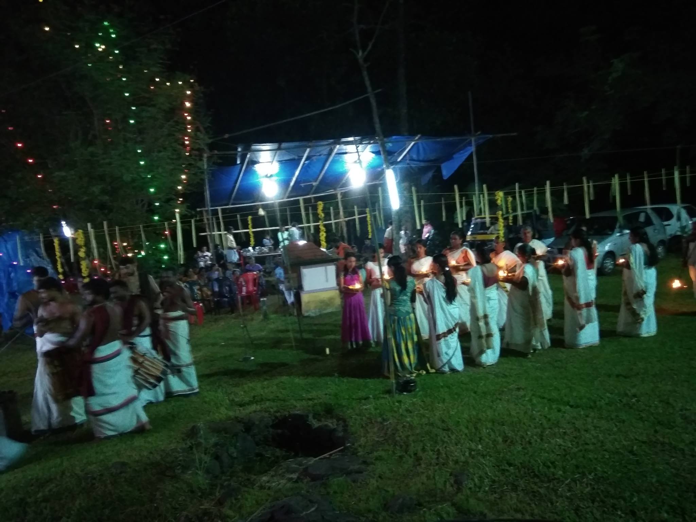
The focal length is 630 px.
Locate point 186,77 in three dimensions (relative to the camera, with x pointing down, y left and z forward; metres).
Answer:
(-4.56, 4.01, 15.62)

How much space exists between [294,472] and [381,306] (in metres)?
4.81

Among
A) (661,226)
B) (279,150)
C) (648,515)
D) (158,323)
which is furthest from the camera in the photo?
(661,226)

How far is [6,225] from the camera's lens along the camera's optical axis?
47.7ft

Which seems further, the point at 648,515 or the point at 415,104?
the point at 415,104

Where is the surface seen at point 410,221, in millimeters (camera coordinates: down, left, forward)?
(-1177, -1864, 18656)

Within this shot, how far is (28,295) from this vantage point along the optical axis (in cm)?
755

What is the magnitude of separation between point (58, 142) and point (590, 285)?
11.8 metres

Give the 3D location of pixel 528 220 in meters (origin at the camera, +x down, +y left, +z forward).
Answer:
(-1.19, -5.27, 18.27)

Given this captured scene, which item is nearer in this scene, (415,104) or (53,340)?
(53,340)

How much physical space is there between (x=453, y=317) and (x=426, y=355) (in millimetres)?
855

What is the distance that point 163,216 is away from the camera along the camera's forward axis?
612 inches

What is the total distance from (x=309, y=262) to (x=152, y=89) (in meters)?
5.64

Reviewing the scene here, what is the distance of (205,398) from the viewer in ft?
27.0

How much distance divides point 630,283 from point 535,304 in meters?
1.57

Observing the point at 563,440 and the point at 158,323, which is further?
the point at 158,323

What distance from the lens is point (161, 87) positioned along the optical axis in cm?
1494

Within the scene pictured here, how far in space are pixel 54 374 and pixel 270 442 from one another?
263 cm

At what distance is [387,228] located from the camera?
1914 centimetres

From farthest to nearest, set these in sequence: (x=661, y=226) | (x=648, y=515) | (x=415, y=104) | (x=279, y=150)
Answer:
(x=415, y=104)
(x=661, y=226)
(x=279, y=150)
(x=648, y=515)

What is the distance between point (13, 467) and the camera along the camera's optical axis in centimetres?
654

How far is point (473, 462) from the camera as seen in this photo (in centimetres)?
524

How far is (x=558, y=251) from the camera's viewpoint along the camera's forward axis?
16.4 m
